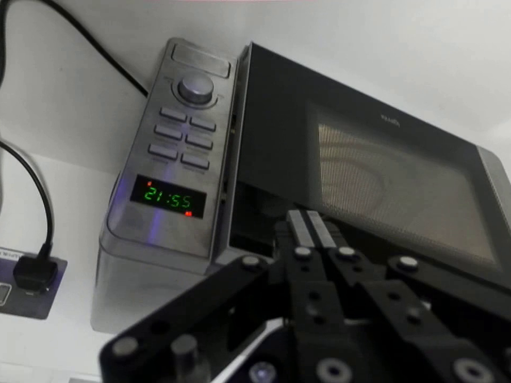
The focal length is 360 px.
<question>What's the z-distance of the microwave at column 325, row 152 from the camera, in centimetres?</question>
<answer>33.4 cm.</answer>
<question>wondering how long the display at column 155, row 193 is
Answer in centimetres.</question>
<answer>5.4 cm.</answer>
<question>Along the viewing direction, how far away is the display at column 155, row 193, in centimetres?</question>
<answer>27.1 cm.</answer>
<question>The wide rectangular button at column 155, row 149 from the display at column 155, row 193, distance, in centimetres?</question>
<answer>3.9 cm.</answer>
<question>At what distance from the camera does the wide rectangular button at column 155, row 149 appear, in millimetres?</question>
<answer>289 mm.</answer>
